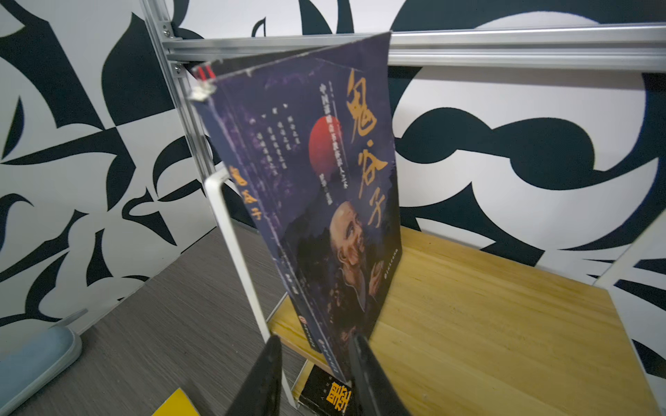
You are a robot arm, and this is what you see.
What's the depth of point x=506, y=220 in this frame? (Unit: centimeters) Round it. 34 cm
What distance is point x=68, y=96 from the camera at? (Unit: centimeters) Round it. 39 cm
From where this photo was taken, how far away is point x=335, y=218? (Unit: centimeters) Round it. 16 cm
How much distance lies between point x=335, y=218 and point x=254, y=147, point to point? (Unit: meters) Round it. 0.07 m
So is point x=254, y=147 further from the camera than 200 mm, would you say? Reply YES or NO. NO
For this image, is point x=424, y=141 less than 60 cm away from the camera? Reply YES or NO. YES
